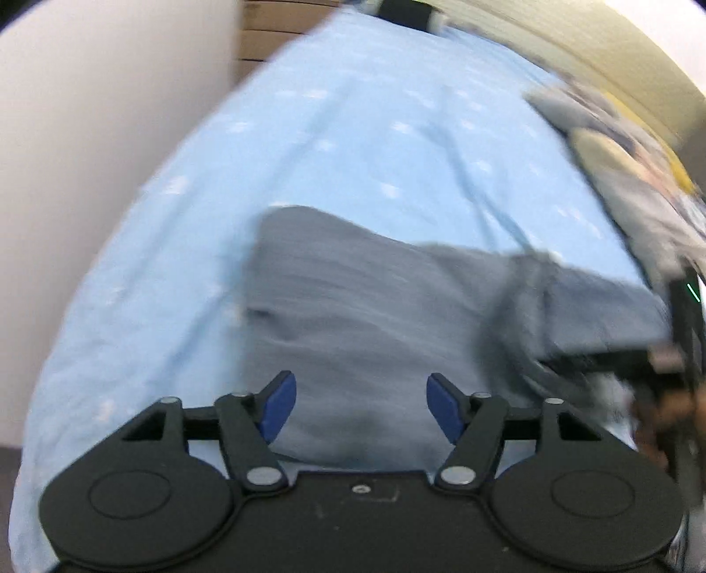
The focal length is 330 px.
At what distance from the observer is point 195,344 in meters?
0.276

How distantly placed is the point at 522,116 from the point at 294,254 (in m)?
0.724

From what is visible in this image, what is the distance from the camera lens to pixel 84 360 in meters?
0.239

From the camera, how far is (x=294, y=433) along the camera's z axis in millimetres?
199

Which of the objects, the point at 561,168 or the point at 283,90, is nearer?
the point at 283,90

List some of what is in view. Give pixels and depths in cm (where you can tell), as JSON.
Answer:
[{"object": "bed sheet", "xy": [375, 132], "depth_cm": 46.3}, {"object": "pale wall", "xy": [88, 132]}]

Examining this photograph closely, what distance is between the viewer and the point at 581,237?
18.48 inches

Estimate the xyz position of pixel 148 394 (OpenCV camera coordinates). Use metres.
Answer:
(-0.193, 0.084, 0.244)

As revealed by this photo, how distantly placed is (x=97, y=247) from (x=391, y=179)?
2.793 feet

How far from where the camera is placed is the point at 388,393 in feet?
0.710

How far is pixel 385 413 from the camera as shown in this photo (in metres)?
0.210

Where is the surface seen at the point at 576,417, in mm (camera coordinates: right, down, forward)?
(63, 34, 78)

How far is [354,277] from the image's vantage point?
0.823 feet

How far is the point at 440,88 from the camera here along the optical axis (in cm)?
60.1

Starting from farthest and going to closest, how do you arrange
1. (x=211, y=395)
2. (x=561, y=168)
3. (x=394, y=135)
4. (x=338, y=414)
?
(x=561, y=168)
(x=394, y=135)
(x=211, y=395)
(x=338, y=414)

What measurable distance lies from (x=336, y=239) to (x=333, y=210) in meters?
0.124

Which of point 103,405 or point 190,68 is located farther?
point 190,68

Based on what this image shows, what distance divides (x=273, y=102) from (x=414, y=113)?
0.817 ft
